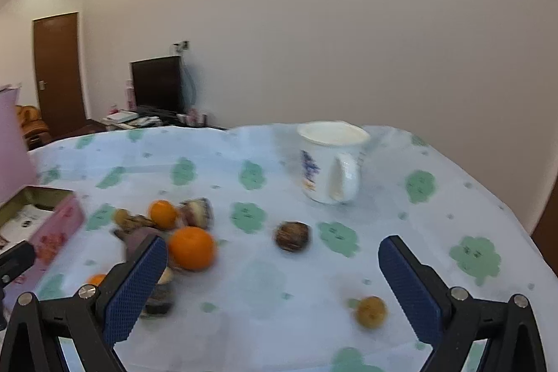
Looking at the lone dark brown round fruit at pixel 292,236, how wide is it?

approximately 4.0 cm

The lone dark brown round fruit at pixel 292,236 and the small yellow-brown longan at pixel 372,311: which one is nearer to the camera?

the small yellow-brown longan

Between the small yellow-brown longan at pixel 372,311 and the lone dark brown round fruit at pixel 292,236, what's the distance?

approximately 11.9 cm

